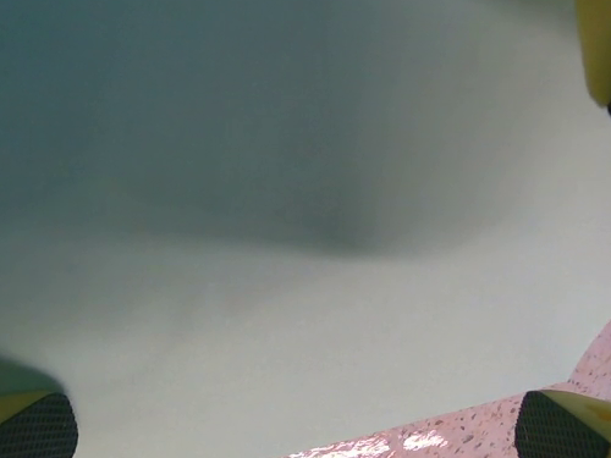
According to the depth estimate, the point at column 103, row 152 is 0.077 m from the camera.
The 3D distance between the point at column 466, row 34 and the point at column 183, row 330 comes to 0.086 m.
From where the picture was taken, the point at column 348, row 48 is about 0.091 m away.
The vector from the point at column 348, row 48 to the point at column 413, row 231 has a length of 0.047 m.
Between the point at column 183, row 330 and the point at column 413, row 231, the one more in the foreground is the point at column 183, row 330.
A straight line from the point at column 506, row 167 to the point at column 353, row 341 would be 0.059 m long.
